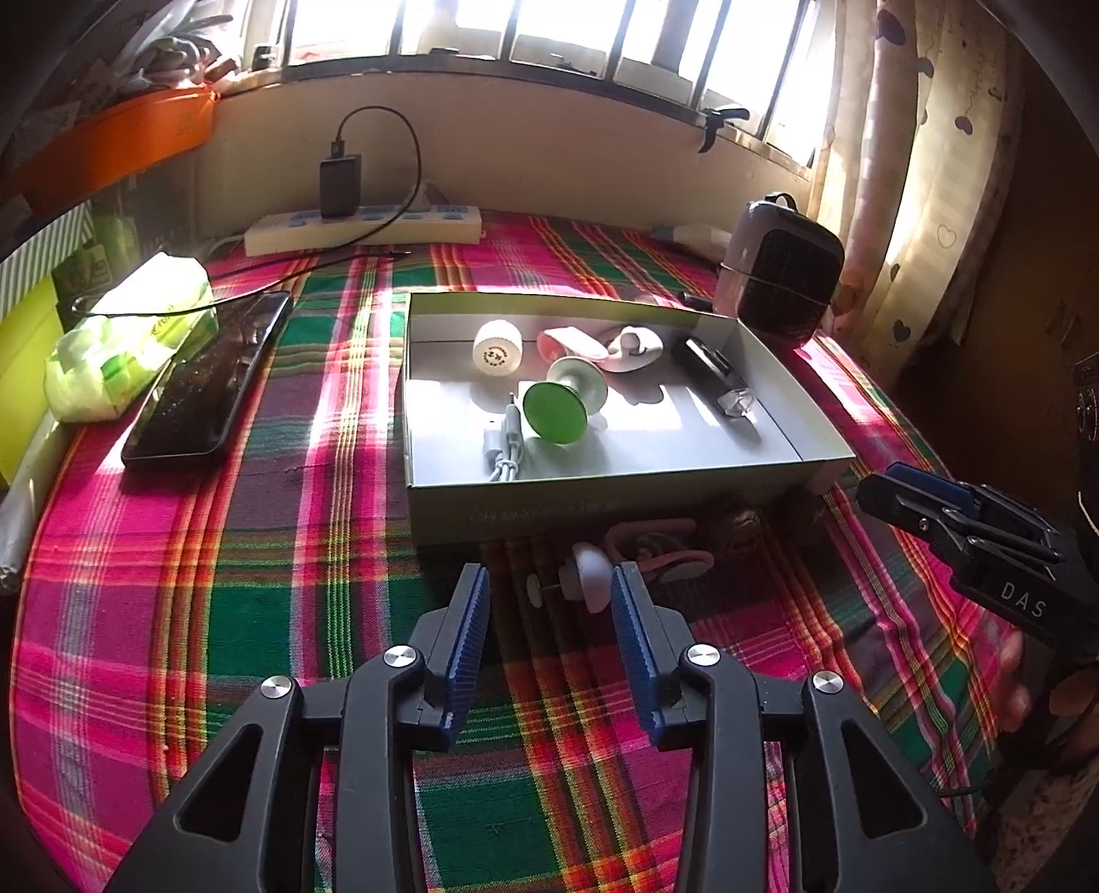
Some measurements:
If the white roll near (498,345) slid into the power strip, which way would the power strip get knocked from the camera's view, right or left?
A) left B) right
A
Suppose someone at the camera is told the white roll is rightward of the power strip. Were they told the truth?
A) yes B) no
A
Say the dark phone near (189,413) is blown leftward. Does it drift toward the middle or the edge of the image?
A) the middle B) the edge
B
Would the power strip lead if the power strip and the white roll got reeled in toward the camera together?
A) no B) yes
A
